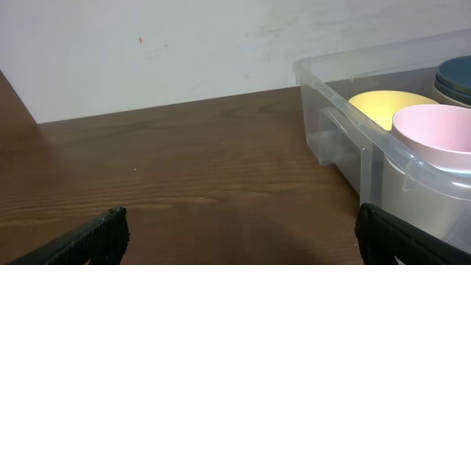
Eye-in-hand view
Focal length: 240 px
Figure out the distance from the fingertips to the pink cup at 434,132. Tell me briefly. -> About 20.1 cm straight-line.
